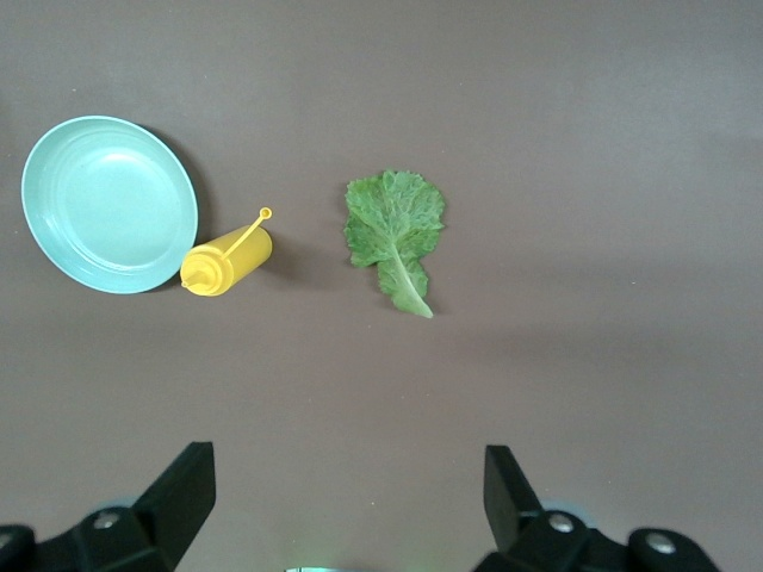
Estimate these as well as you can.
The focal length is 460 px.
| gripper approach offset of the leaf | 36.5cm. |
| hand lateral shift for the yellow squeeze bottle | Left: 13.2cm. |
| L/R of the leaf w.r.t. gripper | Right. |
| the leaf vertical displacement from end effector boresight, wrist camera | Up: 8.6cm. |
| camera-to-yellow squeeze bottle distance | 39.9cm. |
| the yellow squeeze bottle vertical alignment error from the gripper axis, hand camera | Up: 5.2cm. |
